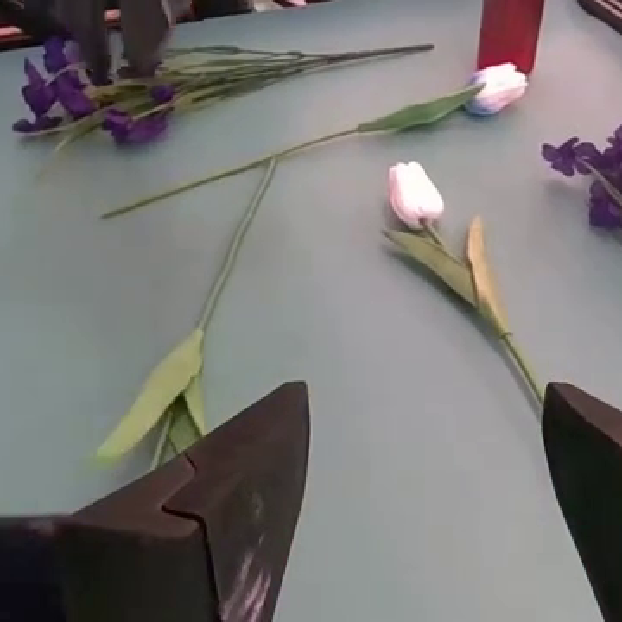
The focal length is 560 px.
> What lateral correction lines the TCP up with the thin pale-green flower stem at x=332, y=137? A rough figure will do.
Left: 5 cm.
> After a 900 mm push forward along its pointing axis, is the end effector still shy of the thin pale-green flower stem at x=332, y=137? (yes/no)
No.
